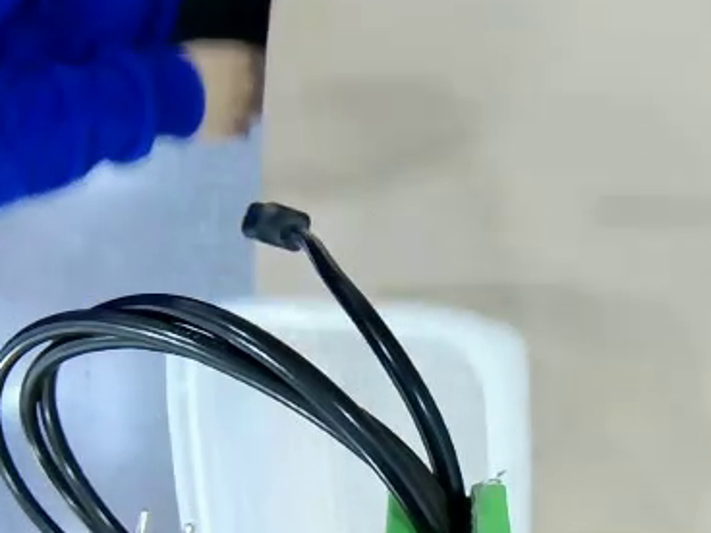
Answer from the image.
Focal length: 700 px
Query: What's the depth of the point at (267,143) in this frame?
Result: About 19 in
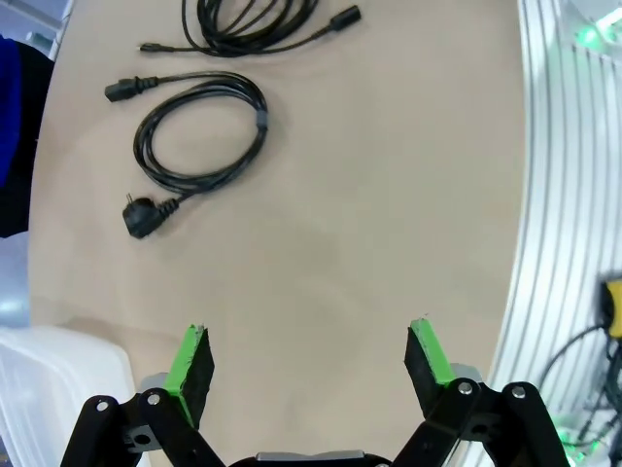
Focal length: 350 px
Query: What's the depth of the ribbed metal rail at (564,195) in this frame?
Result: About 16 in
